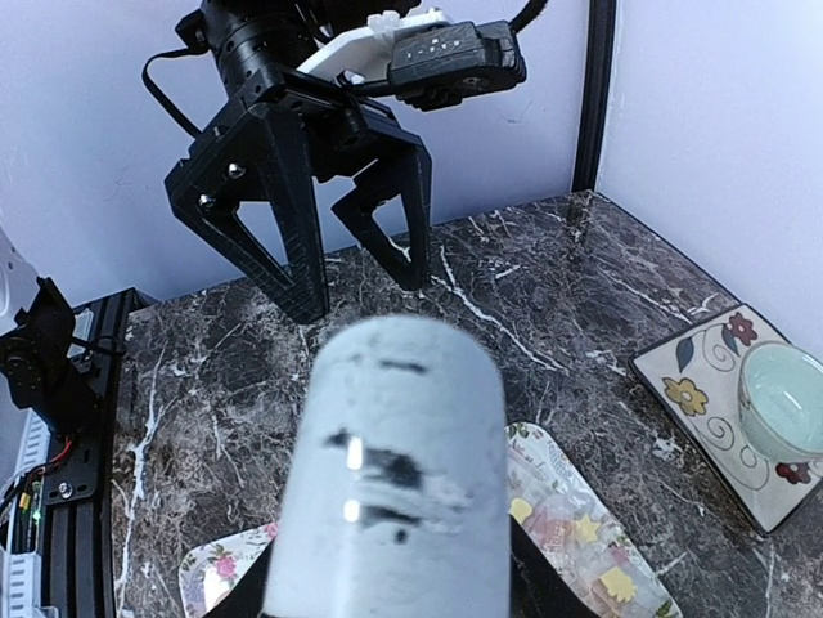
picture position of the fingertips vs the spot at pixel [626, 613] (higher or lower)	higher
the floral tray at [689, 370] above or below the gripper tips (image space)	above
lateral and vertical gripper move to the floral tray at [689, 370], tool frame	right by 27.8 cm / down by 11.9 cm
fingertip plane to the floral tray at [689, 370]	23.7 cm
